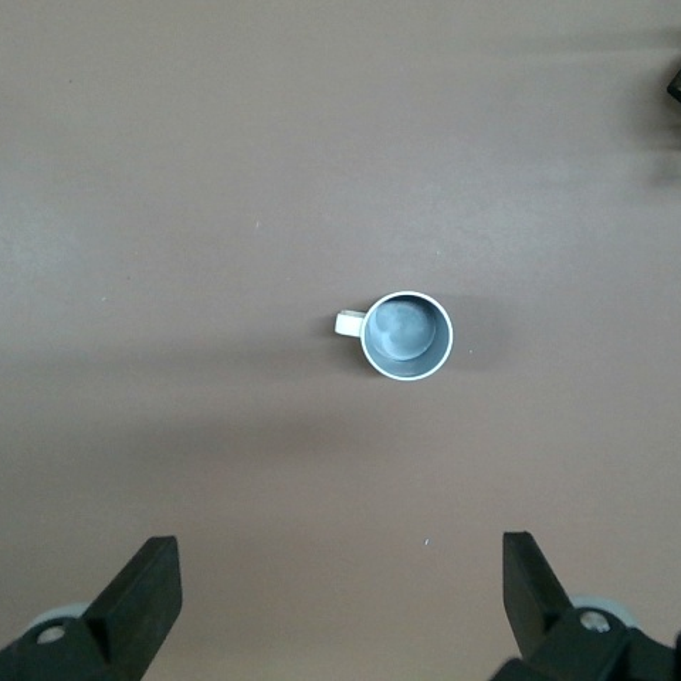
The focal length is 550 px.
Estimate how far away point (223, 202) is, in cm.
57.7
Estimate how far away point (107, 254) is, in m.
0.58
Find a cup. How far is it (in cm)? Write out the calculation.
Pixel: (402, 332)
Edges: (369, 362), (428, 298)
Size in pixels = √((428 − 369)² + (362 − 298)²) = 87 px
Physical size ≈ 9.4 cm
Distance = focal length × physical size / size in pixels = 550 × 9.4 / 87 = 59.4 cm
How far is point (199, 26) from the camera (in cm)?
55.6
